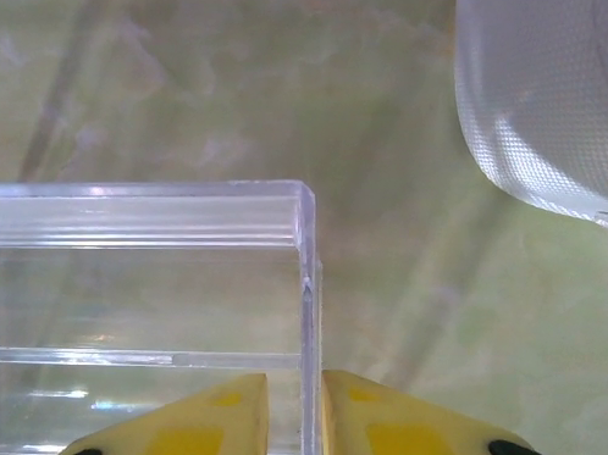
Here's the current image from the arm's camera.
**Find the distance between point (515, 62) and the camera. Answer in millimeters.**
The camera is separated from point (515, 62) by 104 millimeters.

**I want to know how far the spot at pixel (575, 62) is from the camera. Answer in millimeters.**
The range from the camera to the spot at pixel (575, 62) is 85 millimeters.

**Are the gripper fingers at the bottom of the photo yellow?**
Yes

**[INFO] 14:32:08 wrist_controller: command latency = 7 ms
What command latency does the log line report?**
7 ms

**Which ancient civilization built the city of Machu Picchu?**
The Inca civilization built Machu Picchu.

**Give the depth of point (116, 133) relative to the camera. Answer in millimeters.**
The estimated depth of point (116, 133) from the camera is 144 millimeters.

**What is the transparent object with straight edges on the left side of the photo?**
A clear plastic box

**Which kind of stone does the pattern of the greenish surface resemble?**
Marble

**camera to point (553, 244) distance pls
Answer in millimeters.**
From the look of it, point (553, 244) is 144 millimeters from the camera.

